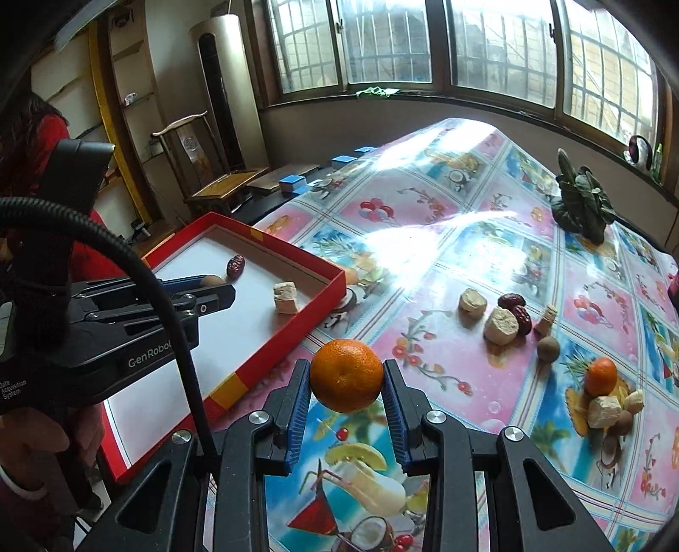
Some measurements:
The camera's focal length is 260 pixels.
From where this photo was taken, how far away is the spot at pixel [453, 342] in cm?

20.1 centimetres

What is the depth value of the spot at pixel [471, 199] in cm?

34.2 centimetres

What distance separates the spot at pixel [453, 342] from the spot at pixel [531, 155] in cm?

120.6 centimetres

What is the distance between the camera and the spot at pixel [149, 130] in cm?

112.1 centimetres

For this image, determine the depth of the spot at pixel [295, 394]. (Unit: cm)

9.2 centimetres

